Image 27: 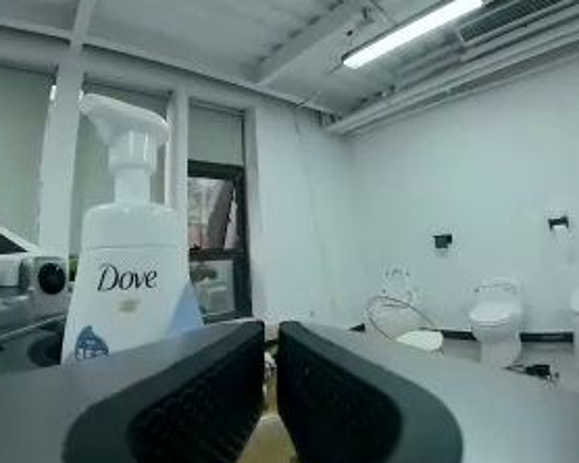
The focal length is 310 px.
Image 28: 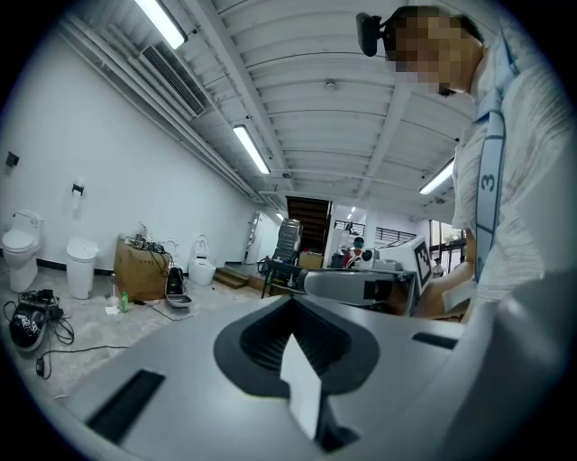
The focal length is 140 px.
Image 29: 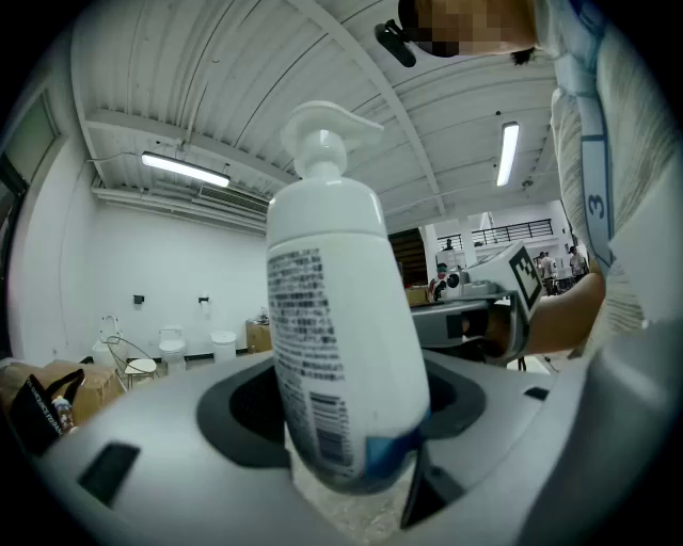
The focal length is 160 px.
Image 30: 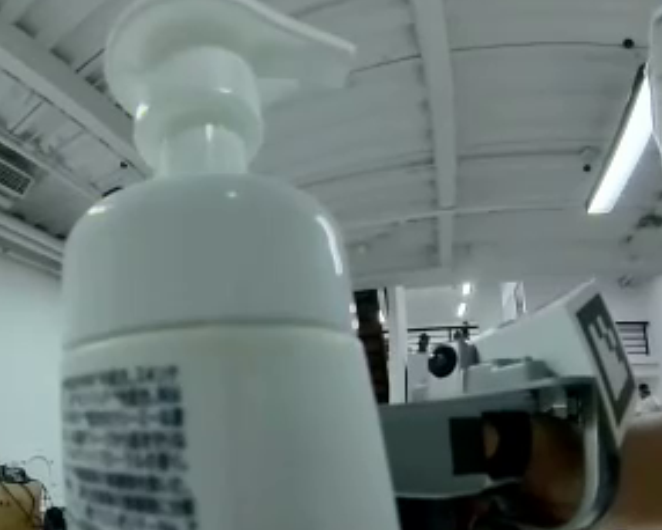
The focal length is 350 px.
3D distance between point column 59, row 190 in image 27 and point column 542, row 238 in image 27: 396 centimeters
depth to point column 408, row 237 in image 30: 342 centimeters
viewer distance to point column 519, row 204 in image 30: 263 centimeters
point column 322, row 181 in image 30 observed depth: 273 centimeters
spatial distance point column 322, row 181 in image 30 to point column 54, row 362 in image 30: 279 centimeters
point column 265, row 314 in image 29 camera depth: 280 centimeters
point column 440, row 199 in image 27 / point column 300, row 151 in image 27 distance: 162 centimeters
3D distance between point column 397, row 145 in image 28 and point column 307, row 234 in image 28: 370 centimeters
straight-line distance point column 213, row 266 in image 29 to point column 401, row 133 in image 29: 357 centimeters
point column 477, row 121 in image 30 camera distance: 222 centimeters
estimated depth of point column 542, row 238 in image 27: 245 centimeters
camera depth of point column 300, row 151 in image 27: 347 centimeters
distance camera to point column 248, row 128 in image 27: 312 centimeters
